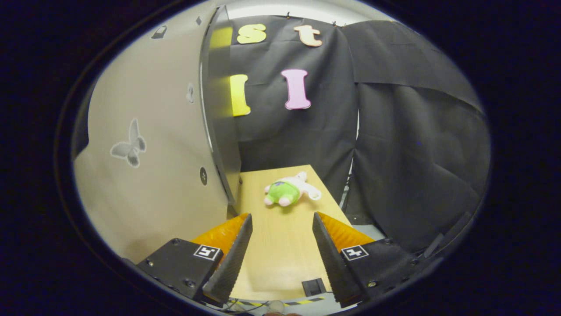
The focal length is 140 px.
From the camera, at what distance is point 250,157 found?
0.981 m

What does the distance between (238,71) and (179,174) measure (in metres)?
0.949

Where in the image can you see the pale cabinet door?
[153,166]

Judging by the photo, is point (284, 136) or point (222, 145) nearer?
point (222, 145)

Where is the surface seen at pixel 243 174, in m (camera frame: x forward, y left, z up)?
(0.881, 0.245, -0.097)

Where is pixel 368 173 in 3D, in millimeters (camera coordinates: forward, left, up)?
(1018, -723, -114)

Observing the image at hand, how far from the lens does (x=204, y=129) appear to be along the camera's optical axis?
1.044 feet

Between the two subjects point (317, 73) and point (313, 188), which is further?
point (317, 73)

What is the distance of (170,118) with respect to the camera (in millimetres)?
159

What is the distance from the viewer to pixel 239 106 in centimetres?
81.5

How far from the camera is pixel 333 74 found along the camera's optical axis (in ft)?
2.865

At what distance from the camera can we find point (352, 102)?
0.952m

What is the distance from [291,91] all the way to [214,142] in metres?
0.761

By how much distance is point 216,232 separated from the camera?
9.9cm

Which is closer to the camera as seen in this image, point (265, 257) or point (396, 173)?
point (265, 257)

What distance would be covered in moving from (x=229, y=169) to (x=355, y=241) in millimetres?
446

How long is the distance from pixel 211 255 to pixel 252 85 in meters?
1.017

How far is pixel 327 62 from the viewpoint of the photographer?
837 millimetres
